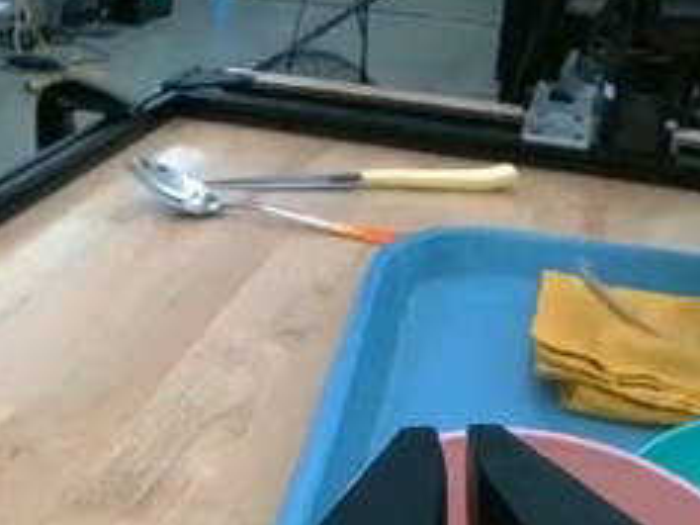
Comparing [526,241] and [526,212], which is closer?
[526,241]

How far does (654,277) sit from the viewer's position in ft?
1.769

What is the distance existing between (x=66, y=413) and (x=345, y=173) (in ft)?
1.093

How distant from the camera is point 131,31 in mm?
3635

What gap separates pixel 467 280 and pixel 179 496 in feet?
0.767

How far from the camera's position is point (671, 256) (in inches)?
21.21

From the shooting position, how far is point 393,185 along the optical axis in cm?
65.7

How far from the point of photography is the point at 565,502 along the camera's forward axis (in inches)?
3.26

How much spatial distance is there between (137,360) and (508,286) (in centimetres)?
20.9

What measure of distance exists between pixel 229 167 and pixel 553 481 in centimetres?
60.1

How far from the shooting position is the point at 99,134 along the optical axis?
2.239 ft

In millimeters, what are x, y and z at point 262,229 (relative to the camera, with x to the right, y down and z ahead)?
(-52, -19, 579)

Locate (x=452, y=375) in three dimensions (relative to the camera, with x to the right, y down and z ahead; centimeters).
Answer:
(4.7, 5.2, 44.3)

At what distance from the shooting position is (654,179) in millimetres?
700

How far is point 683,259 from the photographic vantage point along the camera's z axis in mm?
538

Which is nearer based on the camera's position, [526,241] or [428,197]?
[526,241]
